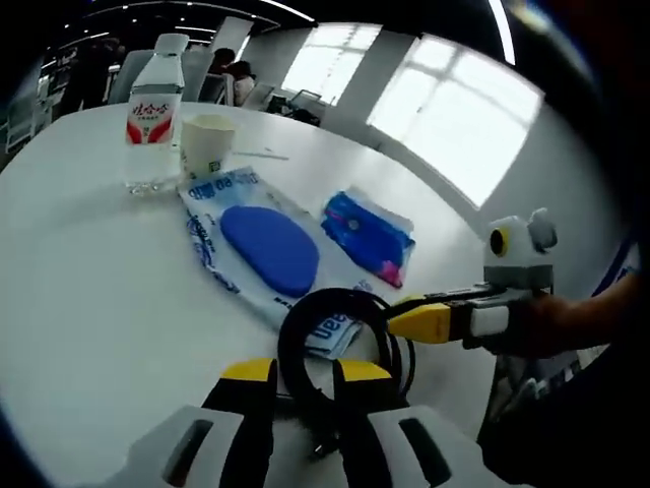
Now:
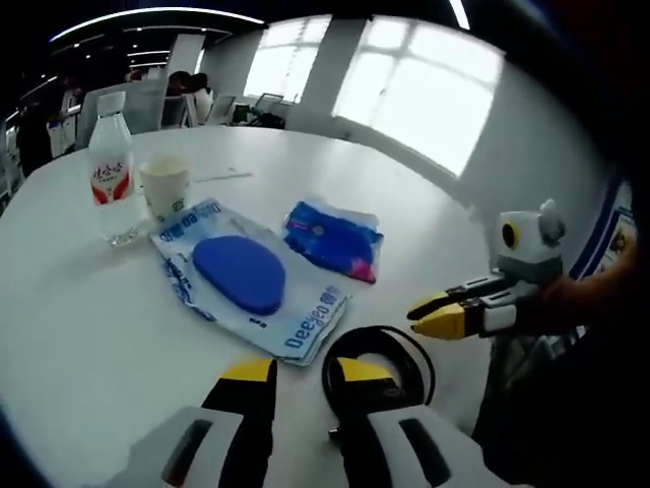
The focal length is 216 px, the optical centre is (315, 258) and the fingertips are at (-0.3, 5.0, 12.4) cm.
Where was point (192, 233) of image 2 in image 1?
[225, 197]
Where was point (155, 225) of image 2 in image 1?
[185, 181]
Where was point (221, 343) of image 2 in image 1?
[243, 318]
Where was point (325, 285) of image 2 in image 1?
[358, 278]
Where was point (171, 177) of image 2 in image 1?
[217, 132]
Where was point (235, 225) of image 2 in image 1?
[271, 199]
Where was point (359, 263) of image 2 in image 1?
[389, 265]
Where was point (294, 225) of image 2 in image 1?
[330, 213]
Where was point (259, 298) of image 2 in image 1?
[289, 278]
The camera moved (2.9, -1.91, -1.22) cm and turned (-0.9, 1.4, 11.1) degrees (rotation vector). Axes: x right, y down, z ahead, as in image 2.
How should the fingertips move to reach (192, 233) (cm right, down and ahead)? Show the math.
Match in image 1: (225, 197)
Lens distortion: significant, but it mostly cancels in the depth
Without the rotation = (225, 197) rotated by (0.9, -1.4, -11.1) degrees = (208, 212)
Parallax in y = 212 - 233 = -21 px
Pixels from centre = 212 - 258 = -46 px
Depth = (focal length * move down - pixels from centre * move ahead) / parallax = (216 * (-1.91) - (-46) * (-1.22)) / (-21) = (-412.56 - 56.12) / (-21) = -468.68 / (-21) = 22.3 cm
Right of the camera ≈ -14.4 cm
Down from the camera ≈ -2.9 cm
Offset = (right, down, depth) - fingertips = (-14.4, -2.9, 22.3) - (-0.3, 5.0, 12.4) = (-14.1, -7.9, 9.9) cm
Would closing now pinch that exact spot? no
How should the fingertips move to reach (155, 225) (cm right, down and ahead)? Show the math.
Match in image 1: (185, 181)
Lens distortion: too large to triangulate
Depth ≈ 21.1 cm
Right of the camera ≈ -19.7 cm
Down from the camera ≈ -4.1 cm
Offset = (right, down, depth) - fingertips = (-19.7, -4.1, 21.1) - (-0.3, 5.0, 12.4) = (-19.4, -9.1, 8.7) cm
Would closing now pinch that exact spot? no
